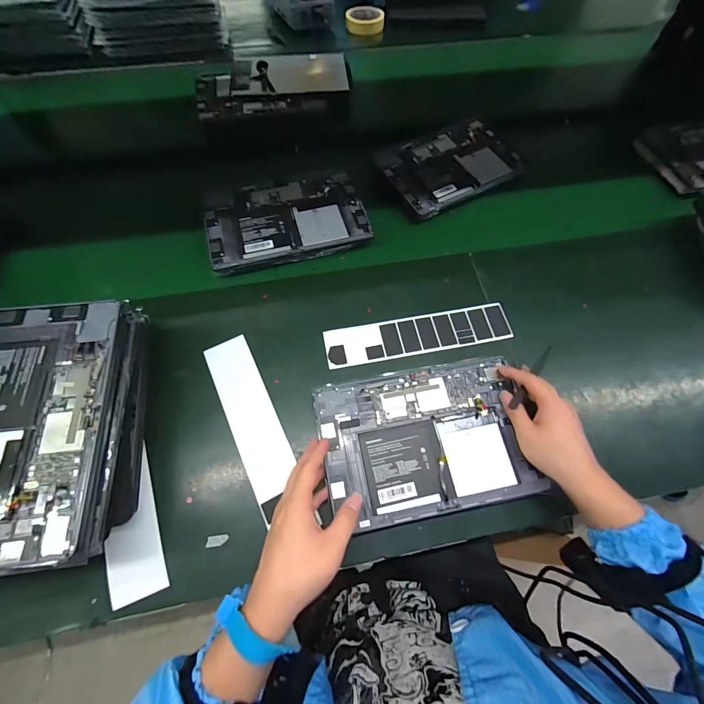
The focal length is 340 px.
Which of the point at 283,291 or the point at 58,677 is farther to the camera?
the point at 58,677

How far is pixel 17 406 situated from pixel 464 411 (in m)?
0.479

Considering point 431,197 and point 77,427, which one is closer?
point 77,427

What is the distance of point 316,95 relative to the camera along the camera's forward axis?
0.670 metres

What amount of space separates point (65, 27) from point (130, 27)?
0.455ft

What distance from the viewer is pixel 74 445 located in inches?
12.59

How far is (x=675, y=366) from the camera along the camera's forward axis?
0.467 metres

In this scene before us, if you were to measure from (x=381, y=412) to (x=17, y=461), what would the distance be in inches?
14.27

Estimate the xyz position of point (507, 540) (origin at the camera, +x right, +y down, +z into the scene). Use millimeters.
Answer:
(399, 485, 865)

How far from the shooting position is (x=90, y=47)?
750mm

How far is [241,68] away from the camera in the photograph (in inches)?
27.91

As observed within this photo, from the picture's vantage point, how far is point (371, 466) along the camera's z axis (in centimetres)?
39.0

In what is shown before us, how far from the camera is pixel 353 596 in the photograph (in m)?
0.473

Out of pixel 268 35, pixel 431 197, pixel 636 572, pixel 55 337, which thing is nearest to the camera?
pixel 636 572

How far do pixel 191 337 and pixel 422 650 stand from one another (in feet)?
1.432

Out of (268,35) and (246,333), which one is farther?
(268,35)

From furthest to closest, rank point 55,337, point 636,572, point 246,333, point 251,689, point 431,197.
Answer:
point 431,197 → point 246,333 → point 55,337 → point 636,572 → point 251,689

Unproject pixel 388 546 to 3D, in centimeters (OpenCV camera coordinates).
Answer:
(4.1, 21.8, 37.8)

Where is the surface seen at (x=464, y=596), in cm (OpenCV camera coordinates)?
(15.3, 33.3, 45.8)

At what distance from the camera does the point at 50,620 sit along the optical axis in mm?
339

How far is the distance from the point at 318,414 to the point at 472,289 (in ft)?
0.991

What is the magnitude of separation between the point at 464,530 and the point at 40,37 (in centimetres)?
123.3

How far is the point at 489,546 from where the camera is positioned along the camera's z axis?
53.9 centimetres
